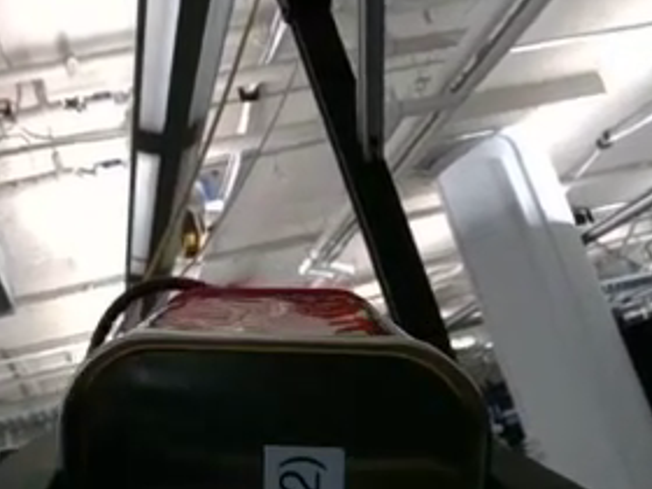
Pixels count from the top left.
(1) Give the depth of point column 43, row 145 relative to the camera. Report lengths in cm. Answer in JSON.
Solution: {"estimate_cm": 305.5}
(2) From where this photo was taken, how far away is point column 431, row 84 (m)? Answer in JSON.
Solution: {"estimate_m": 3.321}
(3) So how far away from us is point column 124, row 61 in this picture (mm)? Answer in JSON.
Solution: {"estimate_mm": 2814}
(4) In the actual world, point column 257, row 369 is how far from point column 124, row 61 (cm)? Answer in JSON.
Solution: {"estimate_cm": 291.7}
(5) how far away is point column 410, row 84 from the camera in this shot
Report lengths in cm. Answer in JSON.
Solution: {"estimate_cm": 337.2}
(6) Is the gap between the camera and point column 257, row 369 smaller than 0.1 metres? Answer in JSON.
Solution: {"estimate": true}
